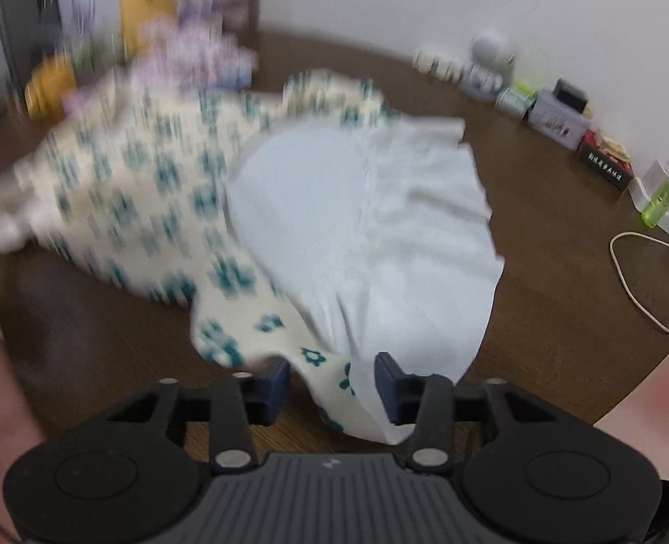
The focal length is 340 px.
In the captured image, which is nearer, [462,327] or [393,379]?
[393,379]

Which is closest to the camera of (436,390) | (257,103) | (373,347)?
(436,390)

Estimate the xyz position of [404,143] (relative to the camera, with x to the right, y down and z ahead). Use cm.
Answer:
(7.8, -14.4, 35.5)

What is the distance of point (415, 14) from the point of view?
536 millimetres

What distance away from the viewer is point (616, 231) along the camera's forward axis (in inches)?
13.58

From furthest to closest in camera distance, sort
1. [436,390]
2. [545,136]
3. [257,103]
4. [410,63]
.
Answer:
[410,63]
[545,136]
[257,103]
[436,390]

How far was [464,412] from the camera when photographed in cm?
8.4

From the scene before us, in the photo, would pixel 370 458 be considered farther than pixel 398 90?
No

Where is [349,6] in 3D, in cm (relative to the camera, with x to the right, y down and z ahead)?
(3.5, -60.9, 60.0)

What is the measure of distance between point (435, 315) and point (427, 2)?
643mm

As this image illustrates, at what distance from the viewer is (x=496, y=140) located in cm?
43.0

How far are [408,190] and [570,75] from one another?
47.8 cm

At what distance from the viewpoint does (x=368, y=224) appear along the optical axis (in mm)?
291

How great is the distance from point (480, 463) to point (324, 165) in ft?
1.067

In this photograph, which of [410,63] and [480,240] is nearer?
[480,240]

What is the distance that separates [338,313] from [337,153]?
199mm

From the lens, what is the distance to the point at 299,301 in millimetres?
240

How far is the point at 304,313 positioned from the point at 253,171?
171 millimetres

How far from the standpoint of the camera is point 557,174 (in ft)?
1.321

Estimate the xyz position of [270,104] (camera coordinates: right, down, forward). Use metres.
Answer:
(-0.086, -0.226, 0.410)

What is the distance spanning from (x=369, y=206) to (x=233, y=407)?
25.3 centimetres

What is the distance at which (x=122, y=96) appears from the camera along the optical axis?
1.323 feet

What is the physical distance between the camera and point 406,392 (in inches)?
3.81
